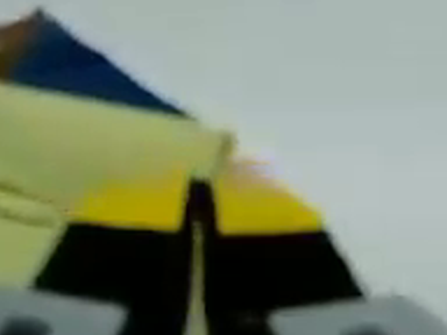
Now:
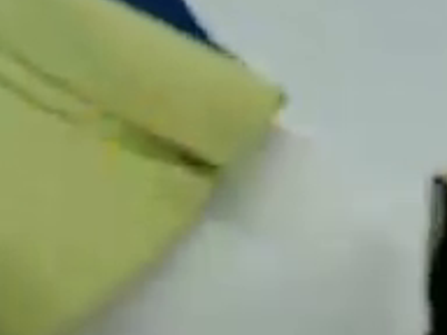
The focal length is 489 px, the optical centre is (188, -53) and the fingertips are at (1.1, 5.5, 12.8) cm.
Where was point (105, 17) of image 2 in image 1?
[46, 113]
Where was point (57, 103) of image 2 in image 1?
[27, 211]
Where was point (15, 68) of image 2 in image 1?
out of view
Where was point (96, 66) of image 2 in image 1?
[49, 164]
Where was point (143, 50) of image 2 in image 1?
[85, 134]
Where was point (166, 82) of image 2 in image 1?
[112, 159]
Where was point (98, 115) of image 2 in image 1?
[69, 207]
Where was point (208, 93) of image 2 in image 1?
[151, 156]
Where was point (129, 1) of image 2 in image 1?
[64, 89]
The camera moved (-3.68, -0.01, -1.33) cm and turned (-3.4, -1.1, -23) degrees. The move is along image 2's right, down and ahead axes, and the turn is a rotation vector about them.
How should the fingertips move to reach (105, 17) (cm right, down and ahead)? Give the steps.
In image 1: (46, 113)
Lens distortion: too large to triangulate
Estimated depth ≈ 19.1 cm
Right of the camera = (x - centre x) · depth / focal length = (105 - 188) · 19.1 / 489 = -3.2 cm
Down from the camera = (y - centre y) · depth / focal length = (17 - (-53)) · 19.1 / 489 = 2.7 cm
From the fingertips = (right, down, depth) - fingertips = (-3.2, 2.7, 19.1) - (1.1, 5.5, 12.8) = (-4.3, -2.8, 6.3) cm
Between the fingers? no
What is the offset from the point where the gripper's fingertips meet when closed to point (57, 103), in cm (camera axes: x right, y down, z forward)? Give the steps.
In image 1: (27, 211)
Lens distortion: too large to triangulate
Estimated depth ≈ 17.3 cm
Right of the camera ≈ -4.9 cm
Down from the camera ≈ 5.9 cm
From the fingertips = (right, down, depth) - fingertips = (-4.9, 5.9, 17.3) - (1.1, 5.5, 12.8) = (-6.0, 0.4, 4.5) cm
Between the fingers? no
